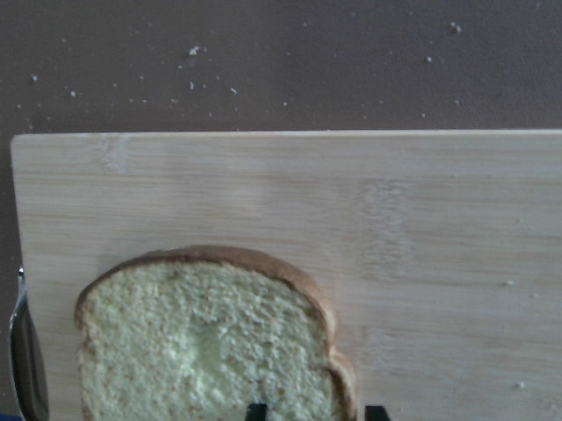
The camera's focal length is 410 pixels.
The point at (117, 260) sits 18 cm from the camera.
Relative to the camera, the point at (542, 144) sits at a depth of 13 cm.
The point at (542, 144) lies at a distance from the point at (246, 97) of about 11 cm.
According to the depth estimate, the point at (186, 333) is 15 cm from the camera.
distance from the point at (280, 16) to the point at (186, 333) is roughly 13 cm
